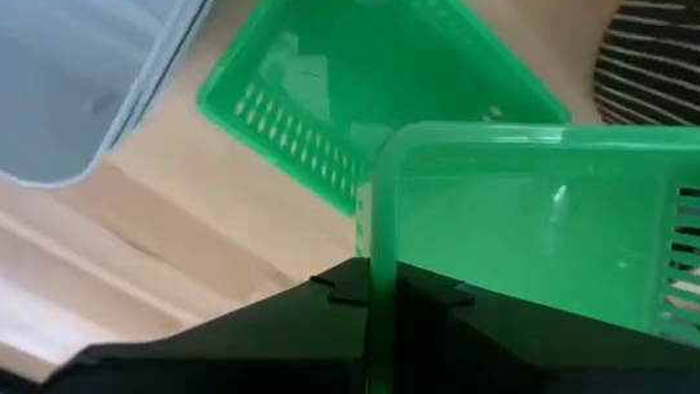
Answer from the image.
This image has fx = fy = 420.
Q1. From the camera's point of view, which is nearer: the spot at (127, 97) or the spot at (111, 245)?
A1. Looks like the spot at (127, 97).

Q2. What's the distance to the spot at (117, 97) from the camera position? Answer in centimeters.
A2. Its depth is about 23.2 centimetres.

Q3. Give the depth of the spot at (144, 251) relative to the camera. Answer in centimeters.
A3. Looks like 30.6 centimetres.

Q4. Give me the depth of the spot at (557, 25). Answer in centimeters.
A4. 25.3 centimetres or so.

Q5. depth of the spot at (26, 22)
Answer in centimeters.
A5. Looks like 21.3 centimetres.

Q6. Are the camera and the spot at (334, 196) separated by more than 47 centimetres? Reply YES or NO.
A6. NO

